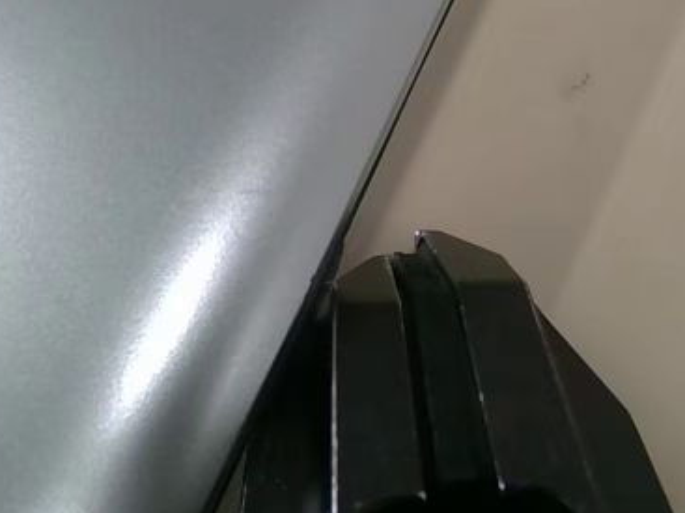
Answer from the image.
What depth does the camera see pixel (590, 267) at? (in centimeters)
Looks like 10.1 centimeters.
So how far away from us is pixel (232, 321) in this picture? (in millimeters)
I'd estimate 79 millimeters.
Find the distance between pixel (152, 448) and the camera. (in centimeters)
I'd estimate 7.5 centimeters.
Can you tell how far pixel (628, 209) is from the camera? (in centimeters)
Approximately 10.4 centimeters.
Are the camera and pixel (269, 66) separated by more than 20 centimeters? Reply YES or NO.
NO
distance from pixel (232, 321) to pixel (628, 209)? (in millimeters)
About 59 millimeters apart.
